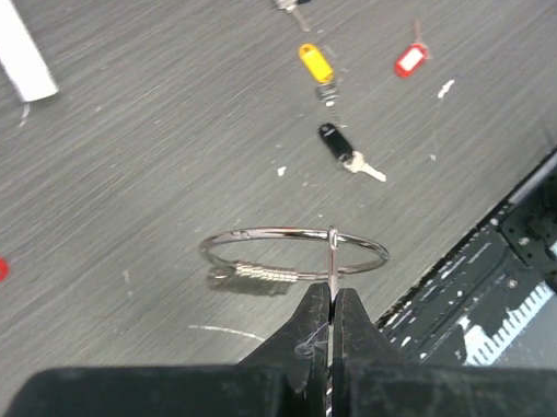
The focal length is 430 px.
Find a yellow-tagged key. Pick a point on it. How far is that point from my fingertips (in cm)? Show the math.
Where the fingertips would meet: at (328, 293), depth: about 14.9 cm
Yellow-tagged key: at (316, 62), depth: about 47.6 cm
Ahead = object depth - fingertip depth = 47.6 - 14.9 = 32.7 cm
Right of the fingertips: about -1.8 cm
Down from the fingertips: about -21.9 cm
Distance = sqrt(ahead^2 + right^2 + down^2) = sqrt(32.7^2 + (-1.8)^2 + (-21.9)^2) = 39.4 cm
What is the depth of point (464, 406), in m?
0.032
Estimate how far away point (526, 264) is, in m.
0.533
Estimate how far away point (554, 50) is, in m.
0.586
